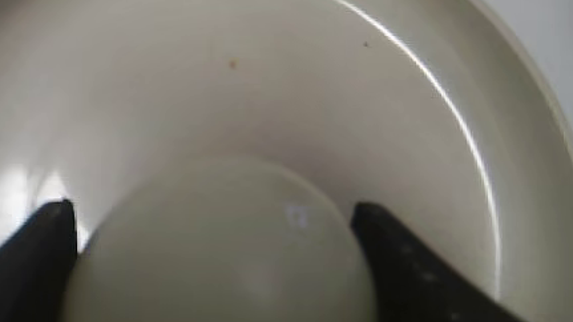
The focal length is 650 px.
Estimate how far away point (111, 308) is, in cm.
9.2
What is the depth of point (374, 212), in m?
0.11
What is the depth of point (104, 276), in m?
0.10
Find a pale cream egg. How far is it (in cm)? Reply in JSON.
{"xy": [218, 300], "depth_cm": 9.0}
